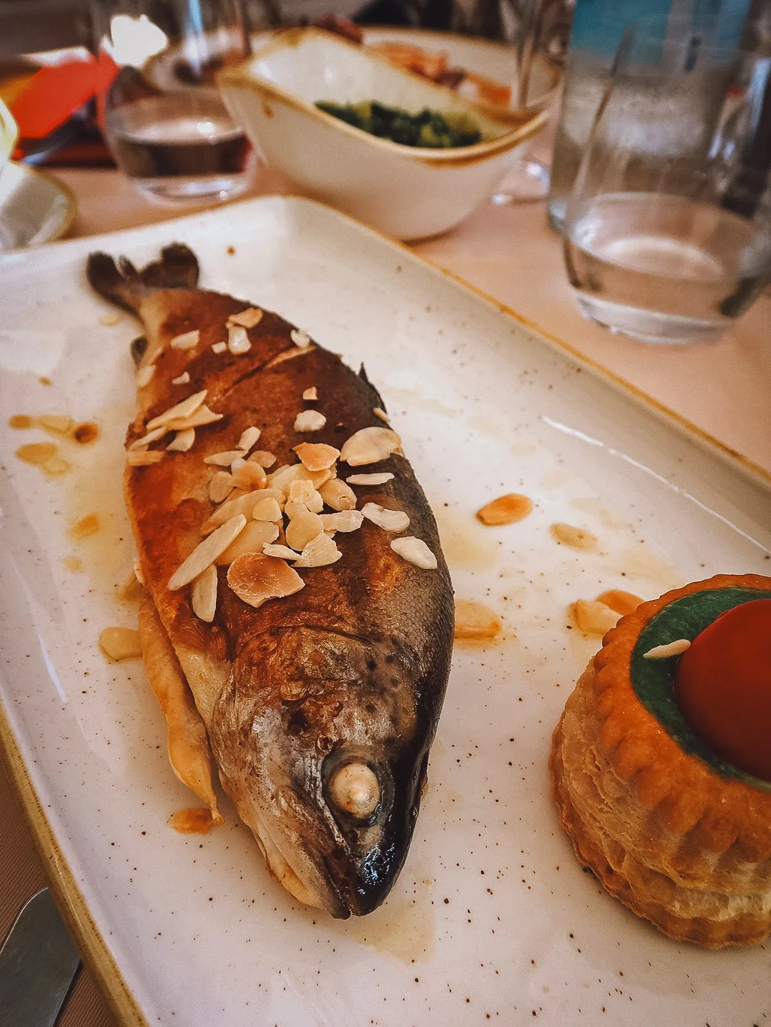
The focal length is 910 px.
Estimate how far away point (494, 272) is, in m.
0.424
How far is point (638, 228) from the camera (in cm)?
38.7
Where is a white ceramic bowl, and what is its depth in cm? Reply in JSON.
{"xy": [353, 152], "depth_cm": 38.6}
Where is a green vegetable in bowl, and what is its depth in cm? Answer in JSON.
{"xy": [406, 124], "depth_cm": 42.7}
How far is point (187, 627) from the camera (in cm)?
22.9
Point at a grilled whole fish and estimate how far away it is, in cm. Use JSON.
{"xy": [308, 645], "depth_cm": 21.0}
